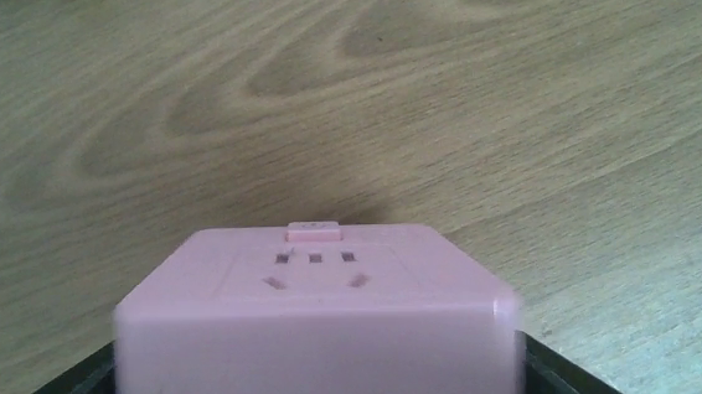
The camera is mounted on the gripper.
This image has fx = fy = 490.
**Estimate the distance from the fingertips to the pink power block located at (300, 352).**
approximately 32 millimetres

